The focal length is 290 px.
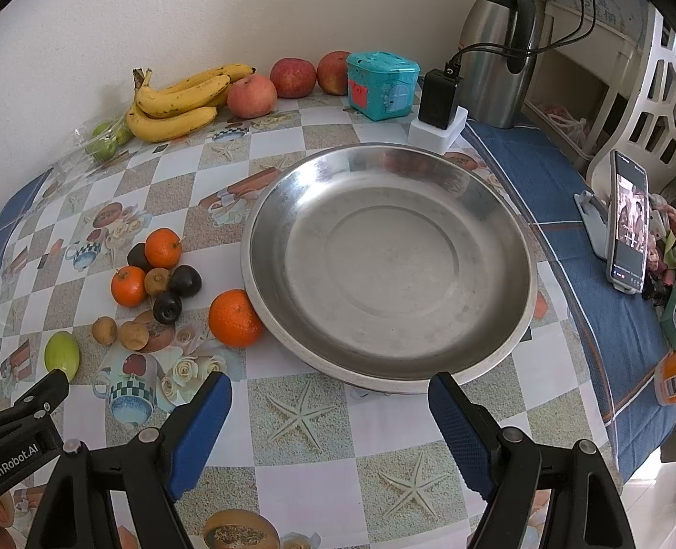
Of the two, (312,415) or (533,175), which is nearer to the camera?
(312,415)

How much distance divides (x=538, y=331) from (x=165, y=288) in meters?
0.312

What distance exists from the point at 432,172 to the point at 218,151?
0.254m

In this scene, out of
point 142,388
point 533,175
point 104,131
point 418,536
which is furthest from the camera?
point 104,131

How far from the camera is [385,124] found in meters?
0.353

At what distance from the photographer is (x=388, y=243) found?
24.6 cm

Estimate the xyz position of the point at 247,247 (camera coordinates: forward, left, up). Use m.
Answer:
(0.205, 0.065, 0.020)

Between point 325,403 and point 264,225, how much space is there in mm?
142

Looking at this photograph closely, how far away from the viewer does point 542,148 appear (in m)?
0.358

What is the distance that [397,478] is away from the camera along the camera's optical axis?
0.489ft

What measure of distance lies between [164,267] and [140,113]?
0.325m

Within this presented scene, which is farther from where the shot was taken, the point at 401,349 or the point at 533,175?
the point at 533,175

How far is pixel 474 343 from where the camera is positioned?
0.622 ft

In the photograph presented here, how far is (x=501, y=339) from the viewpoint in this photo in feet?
0.557

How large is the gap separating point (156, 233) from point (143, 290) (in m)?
0.051

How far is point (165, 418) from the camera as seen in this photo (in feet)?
0.545

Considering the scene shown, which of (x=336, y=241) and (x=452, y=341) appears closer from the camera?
(x=452, y=341)

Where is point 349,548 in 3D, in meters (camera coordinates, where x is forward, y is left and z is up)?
(0.122, -0.009, -0.170)

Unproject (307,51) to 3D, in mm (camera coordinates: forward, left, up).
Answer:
(402, 48, 395)

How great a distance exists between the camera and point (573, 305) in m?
0.212

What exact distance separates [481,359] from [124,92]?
2.218 ft

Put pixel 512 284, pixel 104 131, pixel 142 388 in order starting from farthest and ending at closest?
1. pixel 104 131
2. pixel 512 284
3. pixel 142 388

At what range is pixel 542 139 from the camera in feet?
1.230
